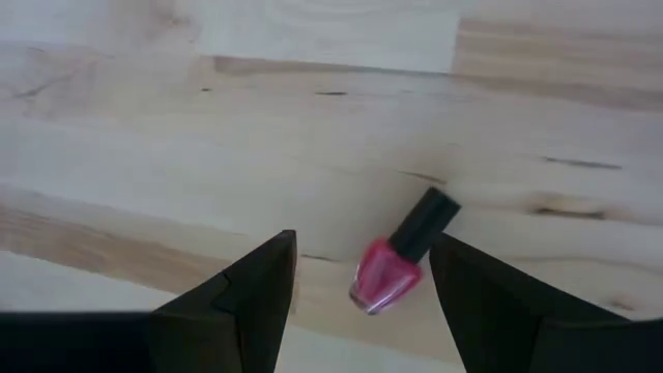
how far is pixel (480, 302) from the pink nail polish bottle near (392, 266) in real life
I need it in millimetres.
The distance from the pink nail polish bottle near (392, 266) to pixel (480, 302) is 75 millimetres.

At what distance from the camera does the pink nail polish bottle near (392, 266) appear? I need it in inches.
The pink nail polish bottle near (392, 266) sits 5.9 inches from the camera.

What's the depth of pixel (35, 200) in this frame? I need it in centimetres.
Seen from the camera, pixel (35, 200) lies at a depth of 22.6 centimetres.

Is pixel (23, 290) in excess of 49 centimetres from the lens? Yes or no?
No.

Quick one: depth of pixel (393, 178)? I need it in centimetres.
The z-distance from the camera to pixel (393, 178) is 16.2 centimetres.

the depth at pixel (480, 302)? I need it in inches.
Seen from the camera, pixel (480, 302) lies at a depth of 3.0 inches.

